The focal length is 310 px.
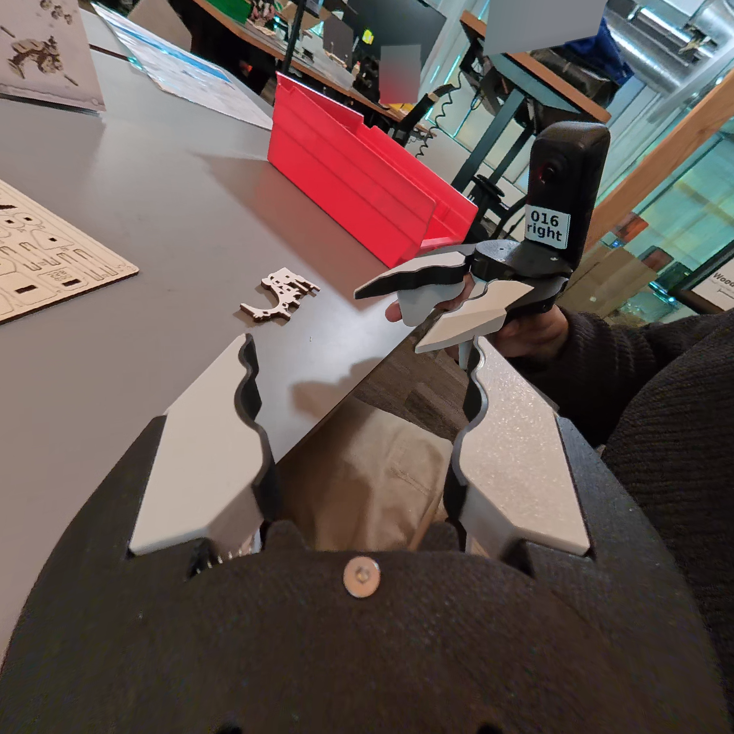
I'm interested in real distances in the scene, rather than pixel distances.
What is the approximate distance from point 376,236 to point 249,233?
175mm

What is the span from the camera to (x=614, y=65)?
1.259m

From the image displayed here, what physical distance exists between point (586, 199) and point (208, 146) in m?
0.440

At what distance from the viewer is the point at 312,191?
0.447 meters

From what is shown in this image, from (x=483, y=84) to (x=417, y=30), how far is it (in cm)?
447.0

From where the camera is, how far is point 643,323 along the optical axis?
3.780 meters

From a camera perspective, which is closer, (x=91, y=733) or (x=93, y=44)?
(x=91, y=733)

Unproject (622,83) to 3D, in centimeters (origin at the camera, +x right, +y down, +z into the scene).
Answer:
(108.1, -119.8, 130.2)

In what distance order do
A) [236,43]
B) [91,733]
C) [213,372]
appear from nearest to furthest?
[91,733]
[213,372]
[236,43]

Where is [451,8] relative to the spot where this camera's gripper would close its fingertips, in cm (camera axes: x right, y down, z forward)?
(134.9, -572.7, 477.5)

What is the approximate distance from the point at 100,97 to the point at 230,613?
47.6 centimetres

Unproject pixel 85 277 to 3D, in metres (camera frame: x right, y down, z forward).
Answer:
(-0.170, -0.054, 0.186)

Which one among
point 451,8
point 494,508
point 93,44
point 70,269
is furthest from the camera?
point 451,8

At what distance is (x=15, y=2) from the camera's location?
9.79 inches

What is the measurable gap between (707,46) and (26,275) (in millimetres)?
6015

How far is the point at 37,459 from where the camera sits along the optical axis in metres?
0.125

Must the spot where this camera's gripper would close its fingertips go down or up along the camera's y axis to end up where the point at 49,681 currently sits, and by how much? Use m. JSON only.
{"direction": "down", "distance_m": 0.058}

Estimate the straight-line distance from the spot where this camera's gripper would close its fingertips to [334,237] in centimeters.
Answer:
30.6

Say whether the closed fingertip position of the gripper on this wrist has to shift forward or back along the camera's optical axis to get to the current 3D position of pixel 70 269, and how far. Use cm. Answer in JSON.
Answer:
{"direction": "forward", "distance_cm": 3.2}

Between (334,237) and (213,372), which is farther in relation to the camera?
(334,237)

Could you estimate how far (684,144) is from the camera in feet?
6.300

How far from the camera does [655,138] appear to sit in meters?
4.042

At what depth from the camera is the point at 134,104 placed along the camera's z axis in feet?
1.220

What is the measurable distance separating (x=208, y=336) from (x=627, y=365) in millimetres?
388

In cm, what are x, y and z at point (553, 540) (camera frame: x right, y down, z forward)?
(3.6, 3.3, 5.9)

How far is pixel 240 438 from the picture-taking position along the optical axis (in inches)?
3.16

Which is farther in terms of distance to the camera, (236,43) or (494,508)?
(236,43)
